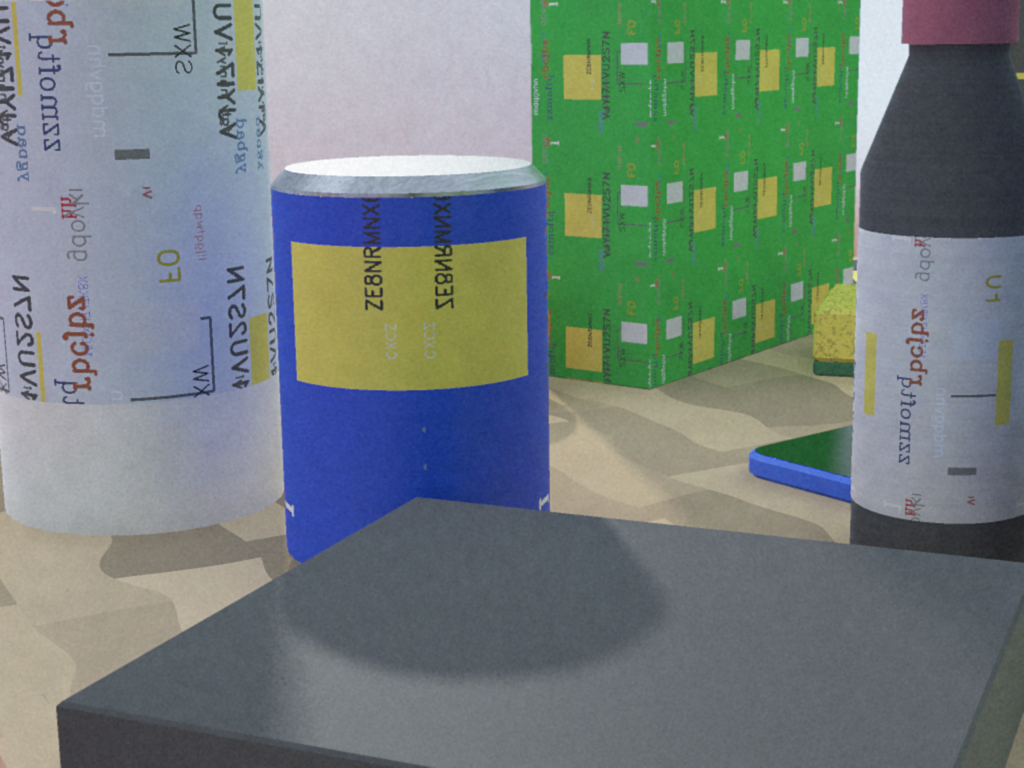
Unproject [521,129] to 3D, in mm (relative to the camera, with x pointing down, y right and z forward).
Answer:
(-709, 26, 4651)

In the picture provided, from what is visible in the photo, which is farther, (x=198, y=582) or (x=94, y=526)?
(x=94, y=526)

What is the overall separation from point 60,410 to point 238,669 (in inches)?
7.92

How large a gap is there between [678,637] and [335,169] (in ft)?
0.57

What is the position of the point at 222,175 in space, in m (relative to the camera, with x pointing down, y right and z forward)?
(-0.061, -0.085, 0.490)

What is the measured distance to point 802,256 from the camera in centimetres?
77.9

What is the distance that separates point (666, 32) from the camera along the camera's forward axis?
2.165 feet

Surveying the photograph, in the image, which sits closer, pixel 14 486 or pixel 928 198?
pixel 928 198

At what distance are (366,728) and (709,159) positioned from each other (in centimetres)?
45.4

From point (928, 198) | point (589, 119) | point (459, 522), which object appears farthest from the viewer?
point (589, 119)

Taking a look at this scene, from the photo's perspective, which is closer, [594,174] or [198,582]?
[198,582]

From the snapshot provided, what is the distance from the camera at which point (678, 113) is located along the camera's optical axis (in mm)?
674

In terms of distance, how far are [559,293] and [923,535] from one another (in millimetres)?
279

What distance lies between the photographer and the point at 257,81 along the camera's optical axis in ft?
1.65

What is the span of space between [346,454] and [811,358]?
357 millimetres

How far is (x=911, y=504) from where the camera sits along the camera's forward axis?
44.7cm

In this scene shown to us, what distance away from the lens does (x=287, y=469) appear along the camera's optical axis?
453 millimetres

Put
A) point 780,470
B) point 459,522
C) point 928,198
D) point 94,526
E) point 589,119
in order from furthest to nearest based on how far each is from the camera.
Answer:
point 589,119 > point 780,470 > point 94,526 > point 928,198 > point 459,522

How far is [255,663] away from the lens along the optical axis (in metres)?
0.32

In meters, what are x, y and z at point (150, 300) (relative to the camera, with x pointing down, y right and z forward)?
(-0.024, -0.105, 0.483)

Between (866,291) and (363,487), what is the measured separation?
0.14m

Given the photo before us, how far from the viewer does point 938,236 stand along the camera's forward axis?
0.43 m

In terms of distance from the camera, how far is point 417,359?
0.42 metres
